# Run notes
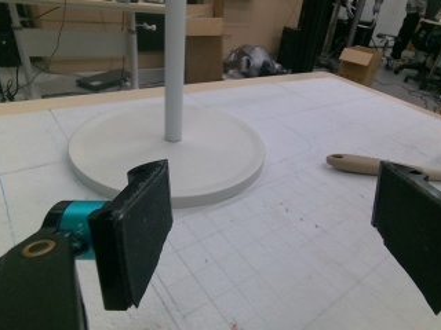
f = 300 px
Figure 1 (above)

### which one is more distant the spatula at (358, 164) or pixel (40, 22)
Pixel (40, 22) lies farther out.

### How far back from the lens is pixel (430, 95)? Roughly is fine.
I'd say 2996 mm.

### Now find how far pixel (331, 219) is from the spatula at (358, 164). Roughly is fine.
About 97 mm apart.

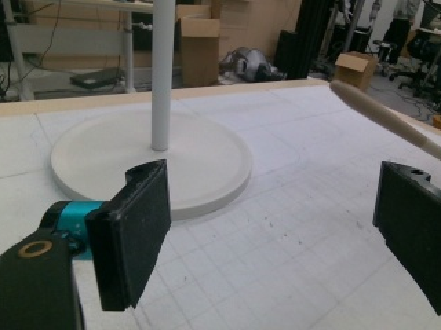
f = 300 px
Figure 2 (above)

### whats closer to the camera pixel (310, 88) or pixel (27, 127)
pixel (27, 127)

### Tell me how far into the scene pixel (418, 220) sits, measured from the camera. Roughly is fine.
Close to 77 mm.

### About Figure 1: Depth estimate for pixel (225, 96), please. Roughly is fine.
Roughly 508 mm.

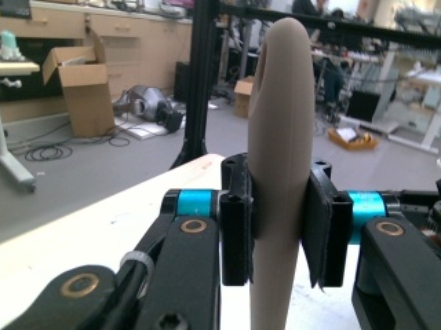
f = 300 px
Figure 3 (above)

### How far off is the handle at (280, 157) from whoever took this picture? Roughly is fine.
That's 84 mm.

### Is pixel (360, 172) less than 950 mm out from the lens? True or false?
false

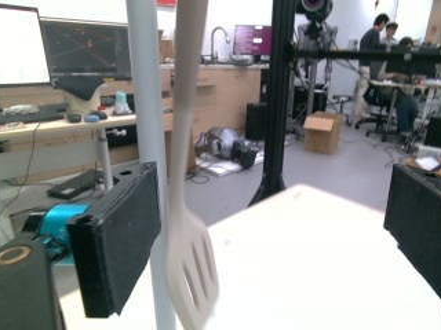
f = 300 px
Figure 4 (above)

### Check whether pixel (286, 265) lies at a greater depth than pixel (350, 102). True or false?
false

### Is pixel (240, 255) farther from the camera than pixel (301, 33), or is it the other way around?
pixel (301, 33)

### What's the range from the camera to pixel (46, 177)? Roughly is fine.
Close to 2413 mm.

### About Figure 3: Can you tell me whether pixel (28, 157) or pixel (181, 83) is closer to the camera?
I'd say pixel (28, 157).

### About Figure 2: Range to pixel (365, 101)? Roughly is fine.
Looks like 288 mm.

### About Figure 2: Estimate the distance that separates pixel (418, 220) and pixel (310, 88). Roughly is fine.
About 630 mm apart.

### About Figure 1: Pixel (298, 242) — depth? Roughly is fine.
The depth is 242 mm.

